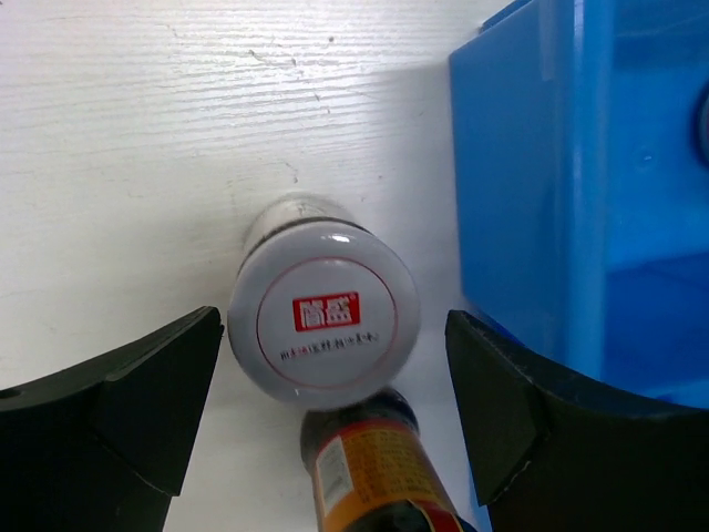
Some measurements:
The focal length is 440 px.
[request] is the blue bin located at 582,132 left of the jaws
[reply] No
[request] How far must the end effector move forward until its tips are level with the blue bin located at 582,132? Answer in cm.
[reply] 2.3 cm from the fingertips.
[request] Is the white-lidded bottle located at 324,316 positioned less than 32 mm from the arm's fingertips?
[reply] Yes
